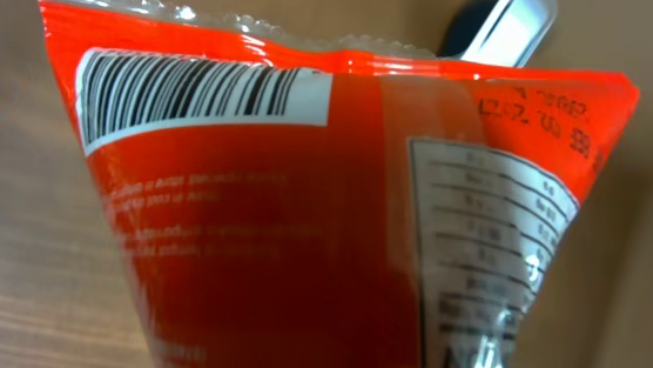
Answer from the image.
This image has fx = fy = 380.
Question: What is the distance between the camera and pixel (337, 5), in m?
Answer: 0.410

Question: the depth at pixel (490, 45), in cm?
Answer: 44.1

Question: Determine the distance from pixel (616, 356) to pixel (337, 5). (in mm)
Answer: 998

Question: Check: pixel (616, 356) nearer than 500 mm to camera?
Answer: No

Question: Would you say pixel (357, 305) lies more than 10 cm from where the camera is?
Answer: No

